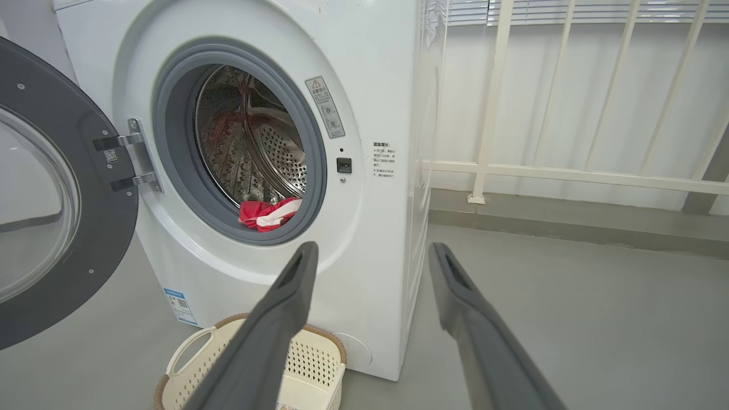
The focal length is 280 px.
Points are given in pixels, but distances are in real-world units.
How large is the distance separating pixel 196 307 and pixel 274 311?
0.75 meters

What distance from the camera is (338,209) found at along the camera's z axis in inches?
18.08

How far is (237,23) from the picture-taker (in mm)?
374

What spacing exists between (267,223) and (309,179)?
0.15 metres

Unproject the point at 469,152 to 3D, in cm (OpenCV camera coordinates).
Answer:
(51.2, -36.5, 135.0)

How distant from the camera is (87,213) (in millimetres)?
464

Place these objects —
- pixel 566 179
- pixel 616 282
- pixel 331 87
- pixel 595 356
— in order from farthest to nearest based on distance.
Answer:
pixel 566 179, pixel 616 282, pixel 595 356, pixel 331 87

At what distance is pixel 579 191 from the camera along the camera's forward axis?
4.278 feet

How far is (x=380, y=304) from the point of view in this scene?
1.643 ft

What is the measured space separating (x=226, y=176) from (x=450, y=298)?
0.82m

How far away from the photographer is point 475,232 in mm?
1226

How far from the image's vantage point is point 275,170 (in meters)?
0.92

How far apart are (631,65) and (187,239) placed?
1603 mm

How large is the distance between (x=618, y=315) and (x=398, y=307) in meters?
0.73

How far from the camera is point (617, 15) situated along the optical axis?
0.95m

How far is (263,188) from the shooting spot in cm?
88.3

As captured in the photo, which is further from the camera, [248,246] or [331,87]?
[248,246]

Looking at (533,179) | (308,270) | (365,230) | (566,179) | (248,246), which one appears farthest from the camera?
(533,179)

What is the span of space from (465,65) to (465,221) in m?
0.68

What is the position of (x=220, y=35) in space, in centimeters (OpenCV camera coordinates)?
(-20.3, -27.4, 38.9)

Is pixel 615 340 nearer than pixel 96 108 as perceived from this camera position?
No

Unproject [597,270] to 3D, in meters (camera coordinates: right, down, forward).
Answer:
(0.823, 0.148, 0.956)

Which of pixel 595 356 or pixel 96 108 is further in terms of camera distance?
pixel 595 356
